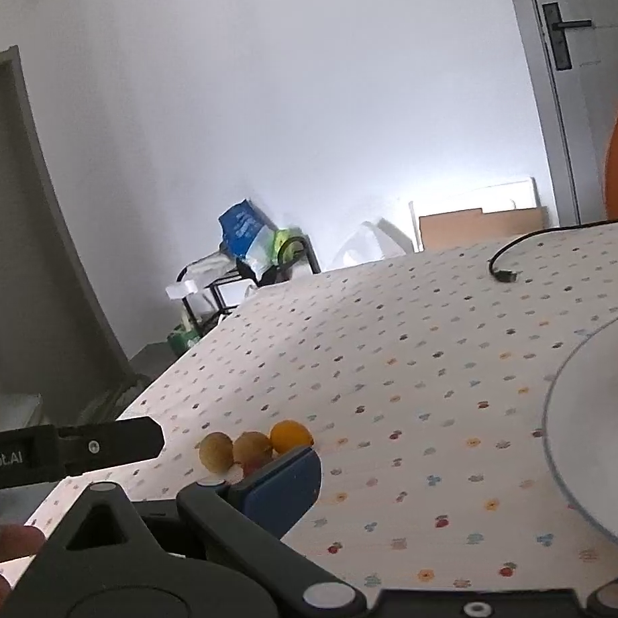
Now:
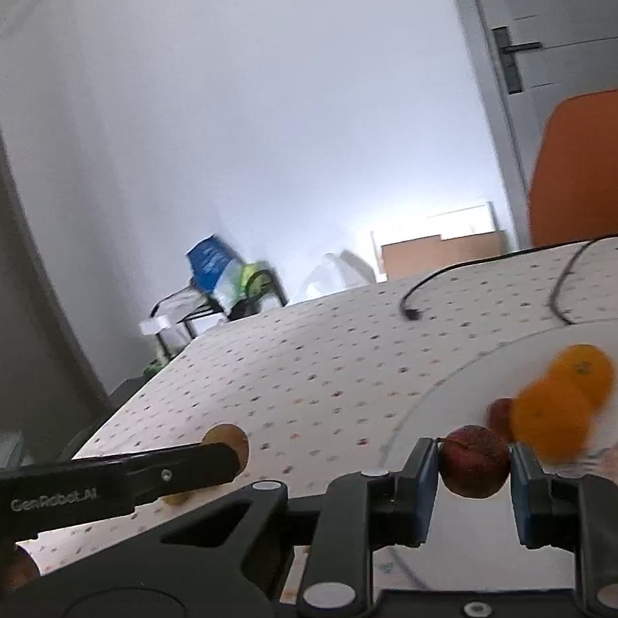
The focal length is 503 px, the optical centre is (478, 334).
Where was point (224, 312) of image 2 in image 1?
[254, 278]
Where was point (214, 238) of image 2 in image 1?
[246, 203]
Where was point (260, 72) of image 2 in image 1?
[301, 37]
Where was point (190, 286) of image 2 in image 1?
[220, 251]
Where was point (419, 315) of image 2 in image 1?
[512, 278]
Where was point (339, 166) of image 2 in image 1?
[380, 135]
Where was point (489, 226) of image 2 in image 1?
[531, 202]
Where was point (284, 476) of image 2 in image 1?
[393, 442]
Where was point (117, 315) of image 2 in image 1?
[141, 279]
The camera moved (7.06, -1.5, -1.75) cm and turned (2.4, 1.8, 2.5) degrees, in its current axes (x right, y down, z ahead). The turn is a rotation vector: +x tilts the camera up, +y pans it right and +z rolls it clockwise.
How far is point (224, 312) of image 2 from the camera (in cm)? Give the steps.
In image 1: (254, 278)
Lens distortion: too large to triangulate
Depth ≈ 182.9 cm
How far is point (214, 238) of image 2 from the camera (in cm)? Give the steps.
In image 1: (246, 203)
Lens distortion: too large to triangulate
Depth ≈ 184.9 cm
